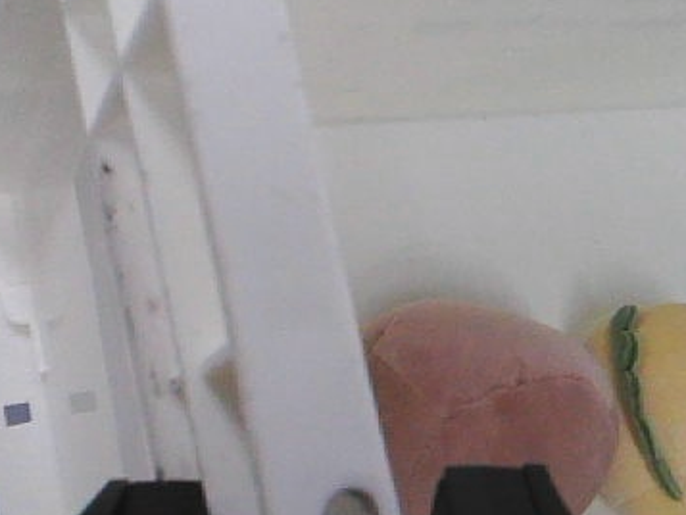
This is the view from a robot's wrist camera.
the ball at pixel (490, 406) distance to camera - 26.9 centimetres
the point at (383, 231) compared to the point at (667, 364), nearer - The point at (667, 364)
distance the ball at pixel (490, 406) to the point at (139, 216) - 15.7 centimetres
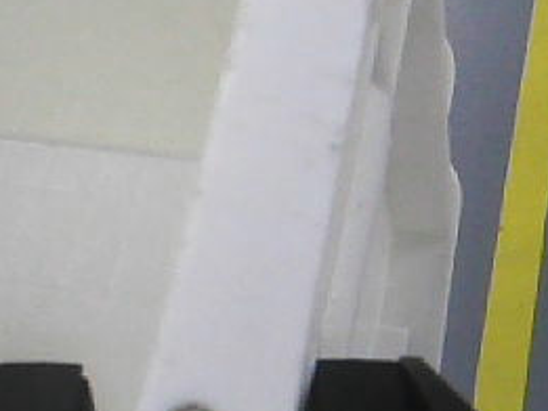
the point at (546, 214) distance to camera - 134.0 centimetres
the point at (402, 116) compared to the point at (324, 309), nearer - The point at (324, 309)
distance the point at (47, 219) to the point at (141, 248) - 3.8 centimetres
